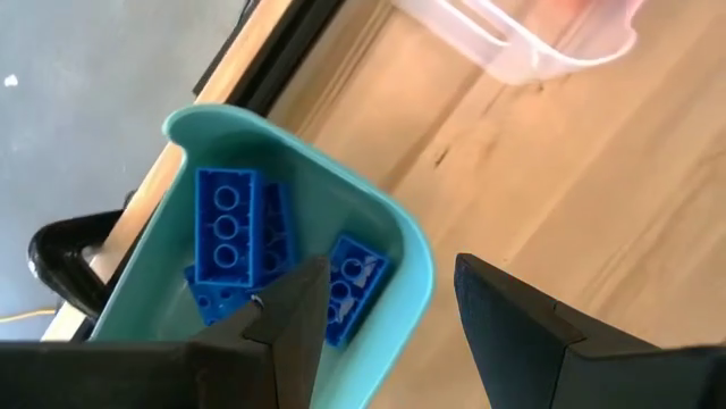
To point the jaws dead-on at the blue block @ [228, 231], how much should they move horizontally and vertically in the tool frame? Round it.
Left by 0.09 meters, down by 0.03 meters.
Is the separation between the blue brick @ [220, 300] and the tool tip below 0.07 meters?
No.
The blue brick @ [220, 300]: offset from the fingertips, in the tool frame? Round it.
Left by 0.10 meters, down by 0.08 meters, forward by 0.10 meters.
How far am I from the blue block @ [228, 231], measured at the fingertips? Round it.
0.13 meters.
